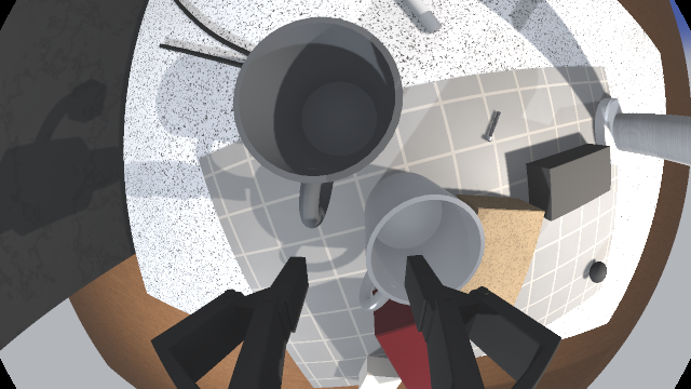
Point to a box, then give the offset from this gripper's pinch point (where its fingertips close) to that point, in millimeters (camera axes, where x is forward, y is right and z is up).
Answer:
(504,243), offset (55, 128, -4)

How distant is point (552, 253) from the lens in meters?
0.21

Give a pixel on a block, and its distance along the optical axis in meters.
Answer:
[378,374], 0.233 meters

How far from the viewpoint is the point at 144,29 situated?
0.18 m

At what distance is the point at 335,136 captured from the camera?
198mm

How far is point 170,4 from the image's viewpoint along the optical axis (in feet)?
0.57

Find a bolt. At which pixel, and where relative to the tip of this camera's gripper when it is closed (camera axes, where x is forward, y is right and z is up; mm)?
(492, 128), offset (75, 131, 99)

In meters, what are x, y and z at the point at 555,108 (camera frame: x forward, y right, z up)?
(0.175, 0.229, 0.094)

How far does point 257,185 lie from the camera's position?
8.56 inches

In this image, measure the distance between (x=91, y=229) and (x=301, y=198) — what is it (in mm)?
478

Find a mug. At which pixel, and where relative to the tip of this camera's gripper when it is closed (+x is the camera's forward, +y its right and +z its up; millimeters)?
(417, 236), offset (104, 62, -1)

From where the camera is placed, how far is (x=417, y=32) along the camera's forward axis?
6.90 inches

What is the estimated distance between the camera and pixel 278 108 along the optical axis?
0.450 ft

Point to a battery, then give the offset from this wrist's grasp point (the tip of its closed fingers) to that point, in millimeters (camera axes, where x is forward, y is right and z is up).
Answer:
(423,15), offset (49, 63, 194)

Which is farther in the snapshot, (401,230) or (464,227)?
(401,230)

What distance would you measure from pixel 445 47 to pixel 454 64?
1.8 centimetres

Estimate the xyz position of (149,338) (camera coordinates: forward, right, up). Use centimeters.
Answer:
(142.2, -187.8, -138.1)

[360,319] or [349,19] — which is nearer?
[349,19]

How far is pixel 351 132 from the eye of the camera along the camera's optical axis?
7.74 inches

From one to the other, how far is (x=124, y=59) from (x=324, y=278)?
534 mm

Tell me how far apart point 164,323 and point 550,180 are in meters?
2.25

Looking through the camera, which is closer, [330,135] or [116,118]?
[330,135]
